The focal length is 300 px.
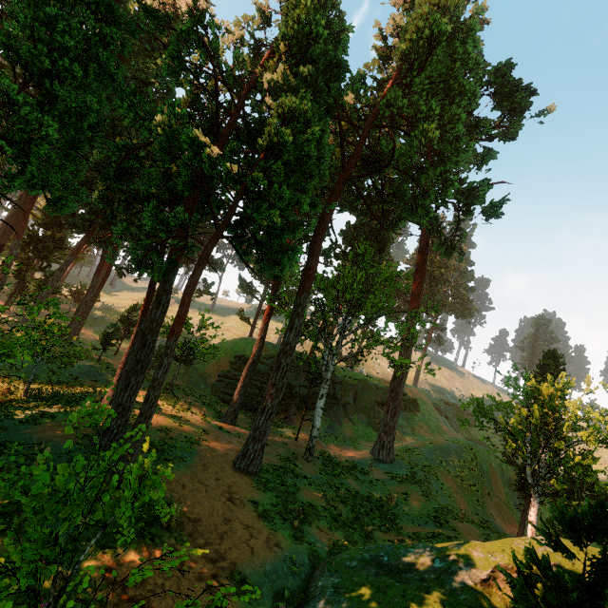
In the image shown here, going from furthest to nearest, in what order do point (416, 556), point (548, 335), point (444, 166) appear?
point (548, 335)
point (444, 166)
point (416, 556)

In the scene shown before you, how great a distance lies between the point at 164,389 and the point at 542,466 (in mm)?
27304

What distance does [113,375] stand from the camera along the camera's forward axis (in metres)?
26.4

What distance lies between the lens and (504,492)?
30859mm

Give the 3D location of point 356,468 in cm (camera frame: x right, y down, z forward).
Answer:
(443, 1385, 2555)

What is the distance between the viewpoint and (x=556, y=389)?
16.9 metres

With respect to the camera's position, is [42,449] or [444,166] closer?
[42,449]

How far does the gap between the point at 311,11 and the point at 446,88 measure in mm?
11684

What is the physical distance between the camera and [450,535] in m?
16.7

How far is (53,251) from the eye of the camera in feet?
113

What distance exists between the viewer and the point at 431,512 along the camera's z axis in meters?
19.5

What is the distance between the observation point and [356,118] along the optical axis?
26.0 meters

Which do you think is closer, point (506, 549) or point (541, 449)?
point (506, 549)

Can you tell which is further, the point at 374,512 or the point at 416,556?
the point at 374,512

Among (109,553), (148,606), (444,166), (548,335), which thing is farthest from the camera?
(548,335)

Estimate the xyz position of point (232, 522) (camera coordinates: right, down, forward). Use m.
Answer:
(-2.83, 8.60, 11.99)

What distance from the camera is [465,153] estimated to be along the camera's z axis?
66.1 ft

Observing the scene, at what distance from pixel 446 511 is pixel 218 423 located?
56.4 ft

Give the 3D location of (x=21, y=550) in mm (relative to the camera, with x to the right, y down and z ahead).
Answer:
(-3074, 2681, 3307)

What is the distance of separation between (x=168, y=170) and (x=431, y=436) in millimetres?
41116

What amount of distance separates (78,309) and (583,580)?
40337 mm

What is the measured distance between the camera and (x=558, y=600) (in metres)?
6.58

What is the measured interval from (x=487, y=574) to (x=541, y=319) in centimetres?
7822
